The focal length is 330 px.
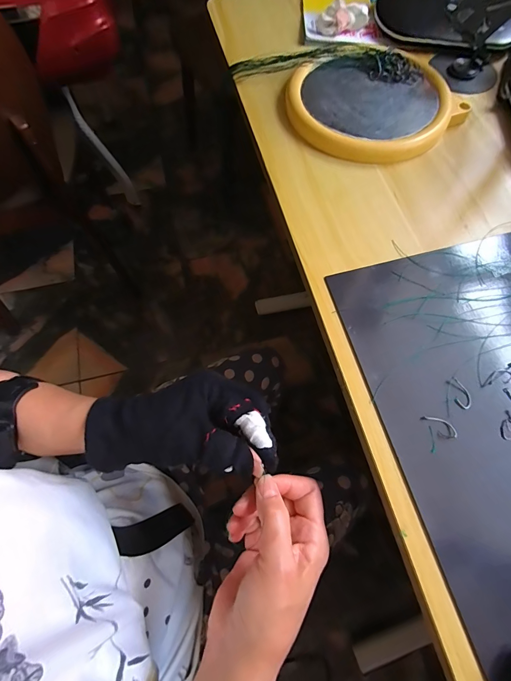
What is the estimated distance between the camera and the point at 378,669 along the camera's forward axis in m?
0.819

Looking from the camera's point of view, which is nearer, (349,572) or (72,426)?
(72,426)

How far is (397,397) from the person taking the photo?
0.844 feet

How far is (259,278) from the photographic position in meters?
1.239

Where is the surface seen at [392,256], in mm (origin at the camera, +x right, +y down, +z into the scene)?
(128, -78, 307)

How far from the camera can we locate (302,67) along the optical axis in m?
0.392

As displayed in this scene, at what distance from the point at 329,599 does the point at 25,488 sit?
3.108ft

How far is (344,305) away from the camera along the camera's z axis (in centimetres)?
28.8

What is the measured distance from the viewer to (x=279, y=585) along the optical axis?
0.213 m

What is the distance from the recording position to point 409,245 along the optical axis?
1.025 feet

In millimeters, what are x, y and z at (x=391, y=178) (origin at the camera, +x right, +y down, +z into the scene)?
(143, -170, 346)

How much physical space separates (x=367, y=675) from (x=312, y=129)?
117.5 centimetres

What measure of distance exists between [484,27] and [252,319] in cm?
89.1

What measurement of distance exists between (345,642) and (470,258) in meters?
1.005

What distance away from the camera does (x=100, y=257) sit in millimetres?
1258

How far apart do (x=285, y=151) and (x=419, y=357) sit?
25.6 cm

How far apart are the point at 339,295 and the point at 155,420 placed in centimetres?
18.8

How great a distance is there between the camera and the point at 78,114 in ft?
3.491

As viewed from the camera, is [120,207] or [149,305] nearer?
[149,305]

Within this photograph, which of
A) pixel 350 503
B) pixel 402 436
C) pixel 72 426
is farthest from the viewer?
pixel 350 503

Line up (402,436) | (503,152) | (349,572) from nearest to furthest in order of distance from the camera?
(402,436), (503,152), (349,572)

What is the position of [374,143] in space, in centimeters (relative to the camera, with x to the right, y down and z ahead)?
(12.3, -20.5, 34.2)

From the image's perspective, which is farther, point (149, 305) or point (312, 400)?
point (149, 305)
